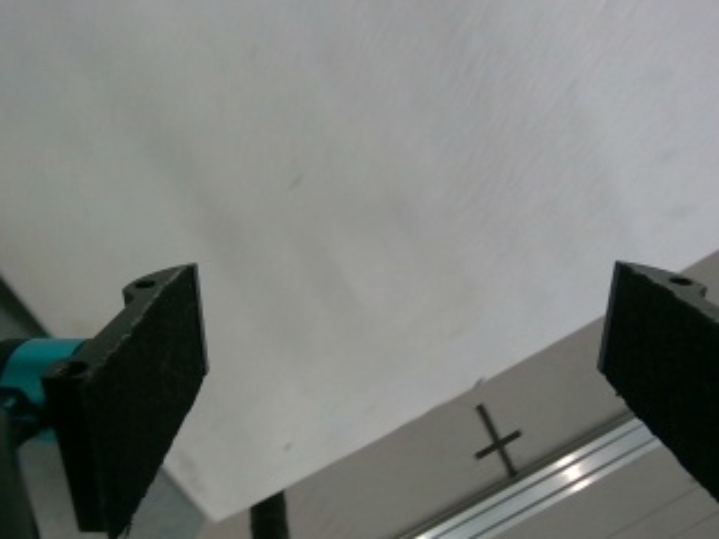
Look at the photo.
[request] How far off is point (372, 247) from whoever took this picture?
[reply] roughly 0.176 m
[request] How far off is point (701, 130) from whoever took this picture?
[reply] roughly 0.182 m
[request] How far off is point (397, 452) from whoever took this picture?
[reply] roughly 0.782 m
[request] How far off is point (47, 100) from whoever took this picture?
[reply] roughly 0.150 m
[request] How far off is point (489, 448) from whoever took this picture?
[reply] roughly 0.813 m
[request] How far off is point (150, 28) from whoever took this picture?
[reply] roughly 0.148 m
